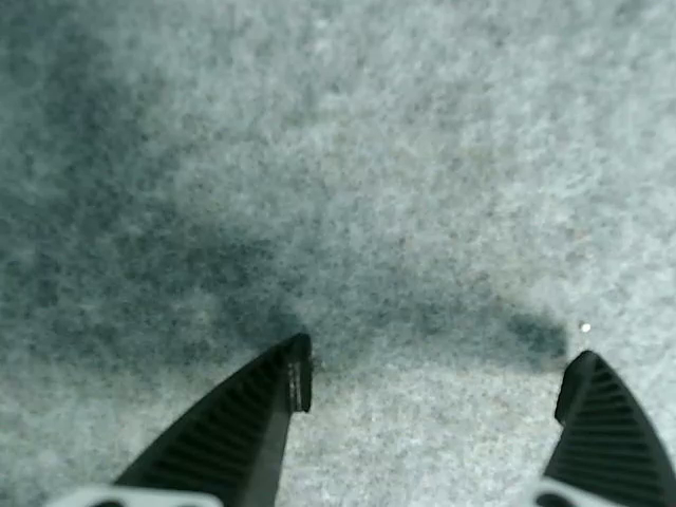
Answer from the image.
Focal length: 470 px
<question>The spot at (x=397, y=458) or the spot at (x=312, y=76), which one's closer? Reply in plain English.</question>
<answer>The spot at (x=312, y=76) is nearer the lens.</answer>
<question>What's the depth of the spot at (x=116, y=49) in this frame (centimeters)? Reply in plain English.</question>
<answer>Roughly 10 centimeters.</answer>
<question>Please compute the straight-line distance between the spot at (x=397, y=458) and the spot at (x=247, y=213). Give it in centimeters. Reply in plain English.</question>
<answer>Around 7 centimeters, point to point.</answer>
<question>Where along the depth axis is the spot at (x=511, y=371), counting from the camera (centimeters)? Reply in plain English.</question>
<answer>Close to 12 centimeters.</answer>
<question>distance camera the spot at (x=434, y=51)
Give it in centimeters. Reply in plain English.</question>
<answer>The depth is 10 centimeters.</answer>
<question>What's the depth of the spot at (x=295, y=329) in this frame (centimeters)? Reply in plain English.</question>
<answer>About 12 centimeters from the camera.</answer>
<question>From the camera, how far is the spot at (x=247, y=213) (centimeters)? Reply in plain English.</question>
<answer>I'd say 11 centimeters.</answer>
